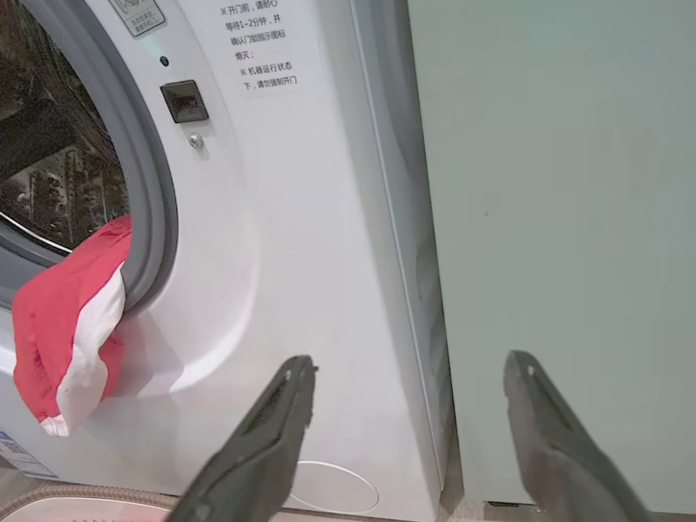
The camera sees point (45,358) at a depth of forty-three centimetres.
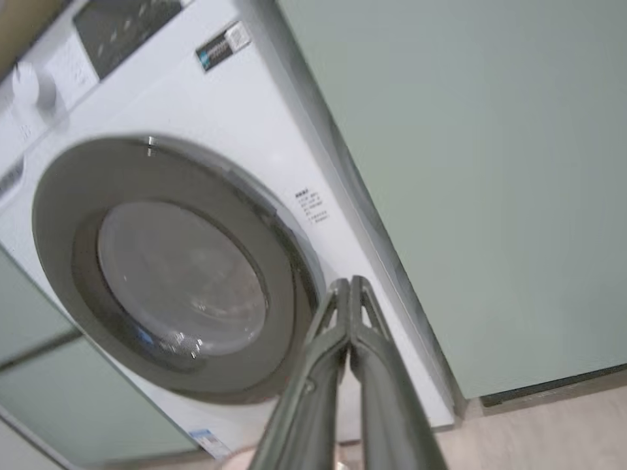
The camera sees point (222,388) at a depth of sixty centimetres.
